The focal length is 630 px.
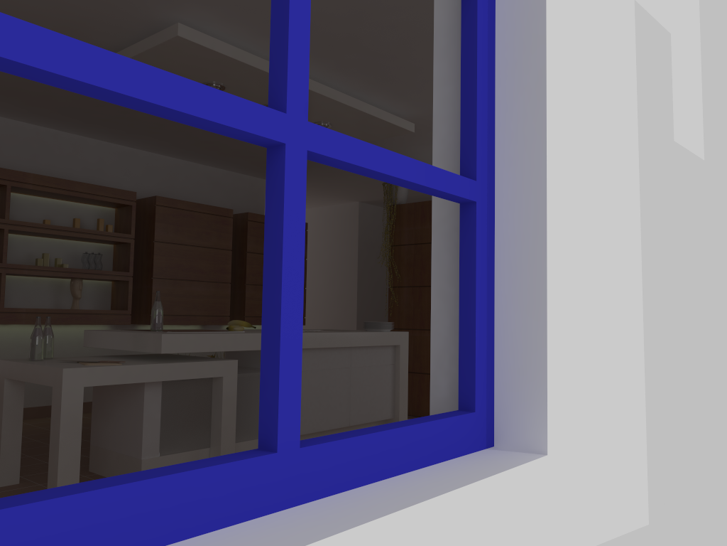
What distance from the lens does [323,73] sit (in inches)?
163

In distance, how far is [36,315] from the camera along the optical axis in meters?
5.01

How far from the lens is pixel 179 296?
6021 millimetres

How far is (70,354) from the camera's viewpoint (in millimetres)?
5575

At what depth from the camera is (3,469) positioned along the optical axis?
3248 mm

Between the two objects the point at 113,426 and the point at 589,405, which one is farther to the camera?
the point at 113,426

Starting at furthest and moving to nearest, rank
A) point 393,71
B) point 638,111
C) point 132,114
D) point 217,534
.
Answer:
point 132,114, point 393,71, point 638,111, point 217,534

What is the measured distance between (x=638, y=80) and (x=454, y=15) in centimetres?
48

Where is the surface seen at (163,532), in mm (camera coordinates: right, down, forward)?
(-164, 212, 515)

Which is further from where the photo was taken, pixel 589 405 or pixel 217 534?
pixel 589 405

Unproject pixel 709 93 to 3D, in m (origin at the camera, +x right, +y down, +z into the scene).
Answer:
(1.00, -0.52, 1.82)

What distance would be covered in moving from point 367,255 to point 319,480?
8165mm

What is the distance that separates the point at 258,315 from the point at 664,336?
5.69 m

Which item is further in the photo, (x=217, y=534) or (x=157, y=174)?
(x=157, y=174)

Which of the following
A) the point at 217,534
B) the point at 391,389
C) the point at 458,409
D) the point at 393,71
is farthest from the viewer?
the point at 391,389

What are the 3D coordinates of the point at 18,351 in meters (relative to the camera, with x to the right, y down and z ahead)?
(-2.87, 0.65, 5.25)

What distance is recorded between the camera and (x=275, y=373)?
0.62 meters

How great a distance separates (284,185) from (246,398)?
10.9ft

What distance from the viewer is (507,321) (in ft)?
3.10

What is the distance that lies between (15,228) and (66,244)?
0.62 meters

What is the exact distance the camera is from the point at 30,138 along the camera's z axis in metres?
5.37

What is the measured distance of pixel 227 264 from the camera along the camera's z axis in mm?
6475

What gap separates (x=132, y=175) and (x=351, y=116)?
263 cm
